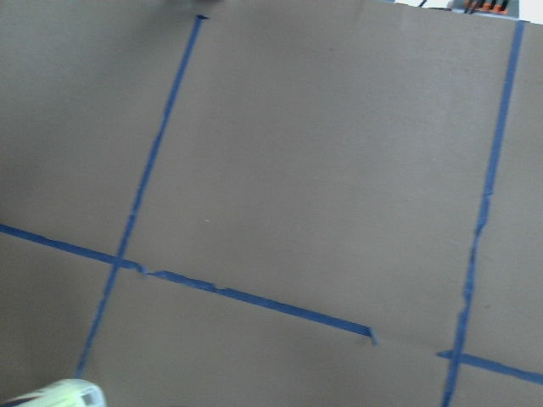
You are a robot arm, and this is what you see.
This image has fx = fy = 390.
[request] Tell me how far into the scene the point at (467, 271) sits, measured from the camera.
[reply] 42.2 cm.
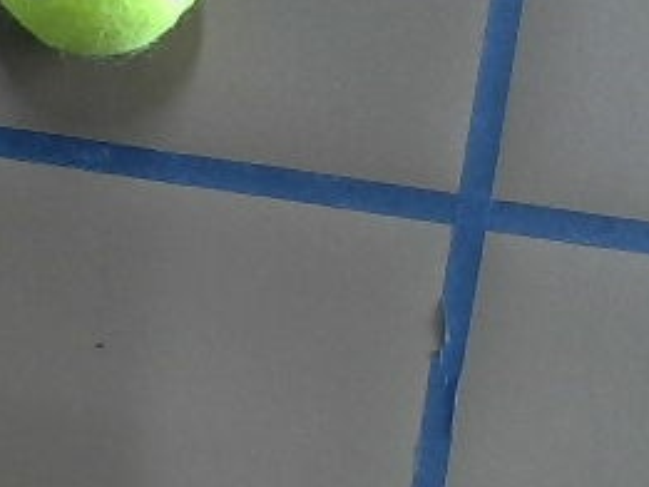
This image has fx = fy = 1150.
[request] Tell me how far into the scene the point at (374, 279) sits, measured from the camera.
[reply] 37.0 cm.
